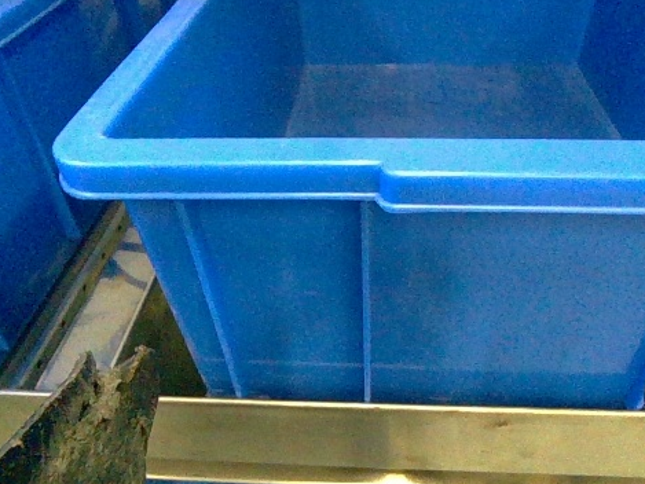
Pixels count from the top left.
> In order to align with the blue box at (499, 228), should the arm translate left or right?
Right.
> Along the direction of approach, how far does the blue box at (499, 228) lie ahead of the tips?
94 mm.
